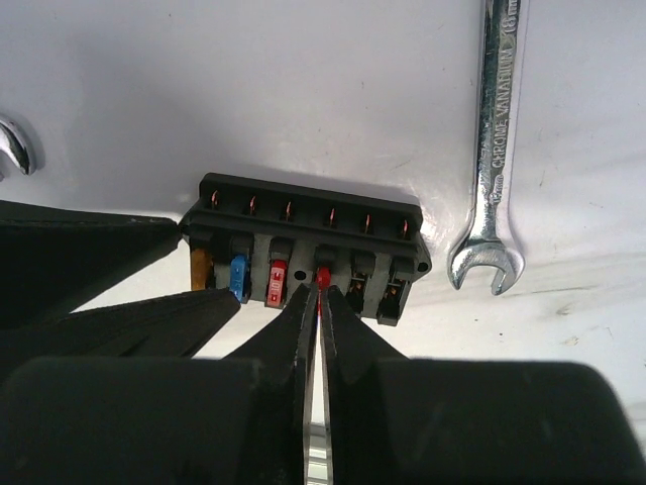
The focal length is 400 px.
Which one is deeper in the image, the point at (x=498, y=104) or the point at (x=92, y=196)? Reply in plain English. From the camera's viewpoint, the farther of the point at (x=92, y=196) and the point at (x=498, y=104) is the point at (x=92, y=196).
Give me the depth of the point at (x=42, y=63). Reply in plain English. Seen from the camera, the point at (x=42, y=63) lies at a depth of 5.8 inches.
For this image, determine the depth of the point at (x=206, y=117). Reply in plain English. The camera sees the point at (x=206, y=117) at a depth of 6.1 inches.
distance camera the point at (x=616, y=383)
Reply in plain English. The photo places the point at (x=616, y=383) at a depth of 8.9 inches.
Is the point at (x=621, y=277) located more distant from the camera compared to the point at (x=606, y=106)? Yes or no? Yes
